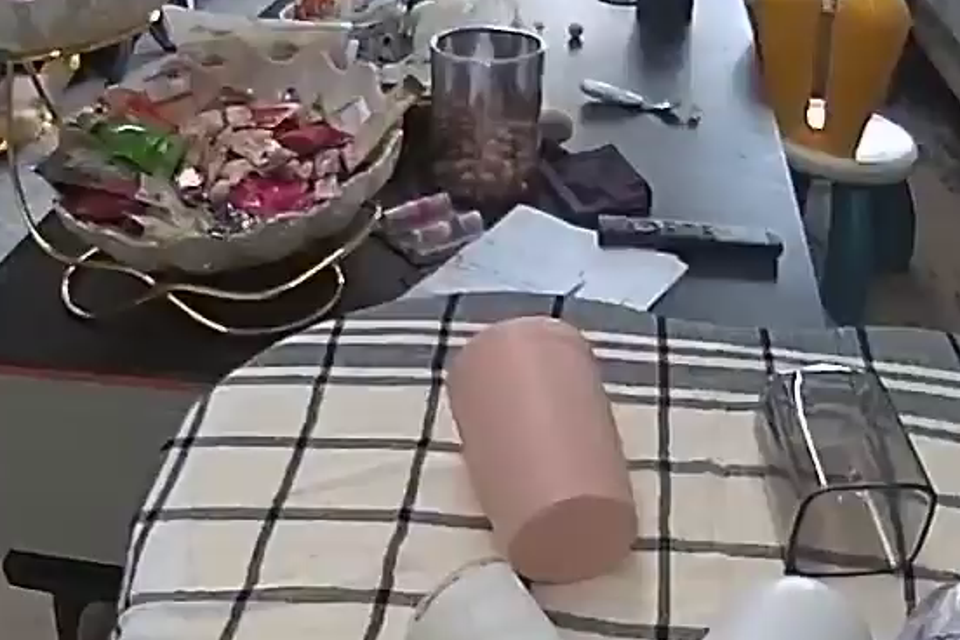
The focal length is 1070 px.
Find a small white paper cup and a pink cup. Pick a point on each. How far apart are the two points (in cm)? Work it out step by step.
Small white paper cup: at (484, 635), depth ≈ 38.9 cm
Pink cup: at (533, 416), depth ≈ 45.7 cm
Difference across the image ≈ 8.6 cm
Depth difference = 45.7 − 38.9 = 6.8 cm
Distance = √(difference across the image² + depth difference²) = √(8.6² + 6.8²) = 11.0 cm
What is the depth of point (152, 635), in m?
0.438
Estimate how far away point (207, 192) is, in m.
0.750
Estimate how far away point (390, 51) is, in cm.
110.6
